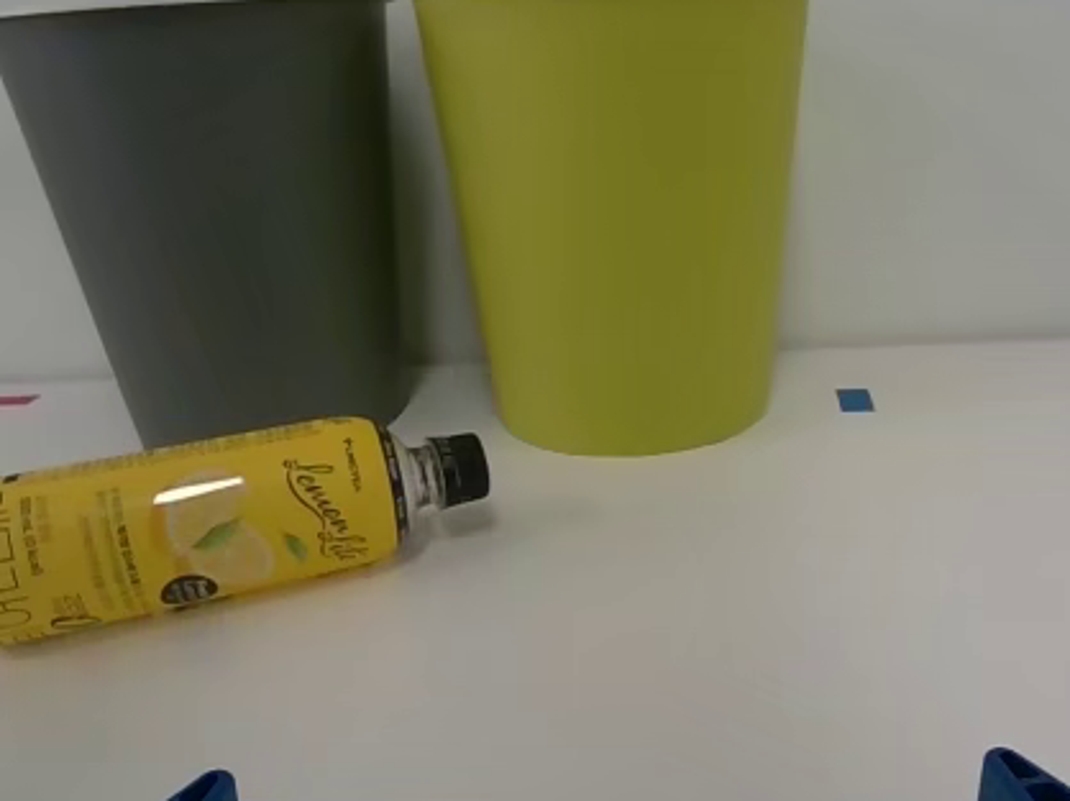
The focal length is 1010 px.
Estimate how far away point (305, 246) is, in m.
0.506
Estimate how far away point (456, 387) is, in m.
0.648
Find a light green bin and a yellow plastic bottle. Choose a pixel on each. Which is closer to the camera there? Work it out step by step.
Light green bin: pixel (623, 218), depth ≈ 46.4 cm
Yellow plastic bottle: pixel (216, 523), depth ≈ 38.2 cm
Depths: 38.2 < 46.4
Closer to the camera: yellow plastic bottle
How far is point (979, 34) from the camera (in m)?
0.594
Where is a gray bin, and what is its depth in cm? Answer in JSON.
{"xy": [216, 218], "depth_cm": 48.0}
